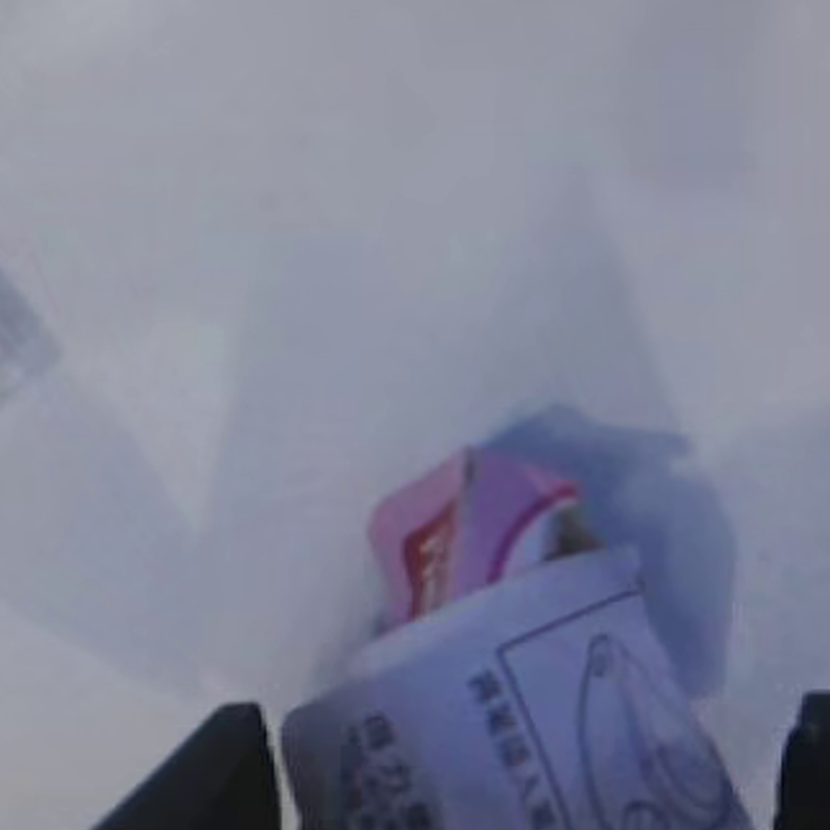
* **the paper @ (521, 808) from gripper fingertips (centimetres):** 1.8
